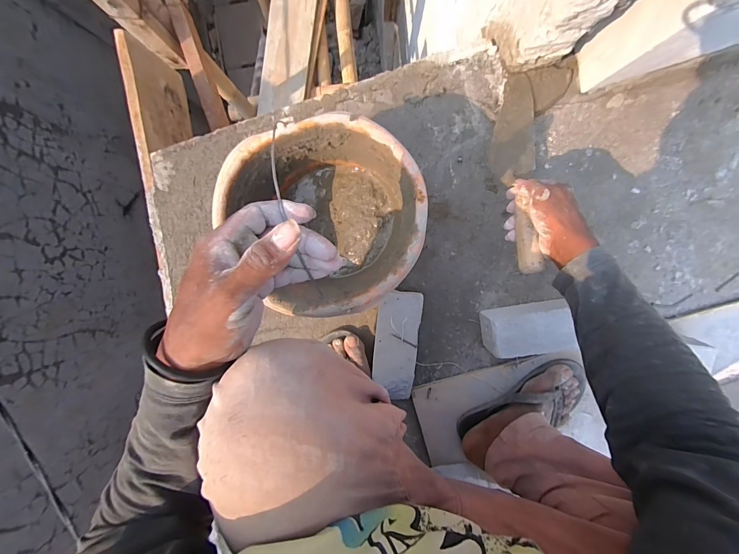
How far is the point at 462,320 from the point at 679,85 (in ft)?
1.767

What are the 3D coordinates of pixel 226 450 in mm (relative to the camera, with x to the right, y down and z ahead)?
(-85, 104, 190)

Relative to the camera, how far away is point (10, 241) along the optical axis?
1.452 m

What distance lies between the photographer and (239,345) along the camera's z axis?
0.230 m

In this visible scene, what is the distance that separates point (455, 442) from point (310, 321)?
0.359m

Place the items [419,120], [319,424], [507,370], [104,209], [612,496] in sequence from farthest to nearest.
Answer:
1. [104,209]
2. [507,370]
3. [419,120]
4. [612,496]
5. [319,424]

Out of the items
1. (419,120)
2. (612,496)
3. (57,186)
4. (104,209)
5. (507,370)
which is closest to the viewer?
(612,496)

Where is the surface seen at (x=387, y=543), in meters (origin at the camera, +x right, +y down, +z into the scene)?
(0.012, 0.180, 0.215)

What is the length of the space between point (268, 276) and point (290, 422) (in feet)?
0.291

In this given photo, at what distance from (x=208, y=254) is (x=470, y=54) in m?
0.529

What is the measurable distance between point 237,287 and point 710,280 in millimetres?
797

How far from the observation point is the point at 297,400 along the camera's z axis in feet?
0.646

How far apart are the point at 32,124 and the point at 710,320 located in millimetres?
2698

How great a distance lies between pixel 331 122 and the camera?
0.369 metres

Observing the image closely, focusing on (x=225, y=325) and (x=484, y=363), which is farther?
(x=484, y=363)

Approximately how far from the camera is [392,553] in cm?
21.0

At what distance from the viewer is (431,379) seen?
607 mm

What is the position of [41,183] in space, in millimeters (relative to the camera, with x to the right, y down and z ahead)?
(-1656, -473, 1611)

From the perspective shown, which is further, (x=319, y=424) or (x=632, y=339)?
(x=632, y=339)

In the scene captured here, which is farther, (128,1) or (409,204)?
(128,1)

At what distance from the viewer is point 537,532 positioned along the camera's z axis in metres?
0.331

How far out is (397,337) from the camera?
54.7cm

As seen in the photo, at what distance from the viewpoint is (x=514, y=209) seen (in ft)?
1.484
